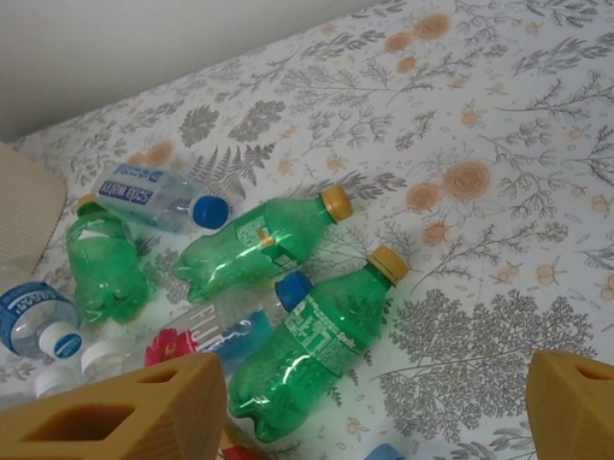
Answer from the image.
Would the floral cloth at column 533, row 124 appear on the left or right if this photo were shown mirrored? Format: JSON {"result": "left"}
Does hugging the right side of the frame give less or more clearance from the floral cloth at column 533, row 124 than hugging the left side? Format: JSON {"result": "less"}
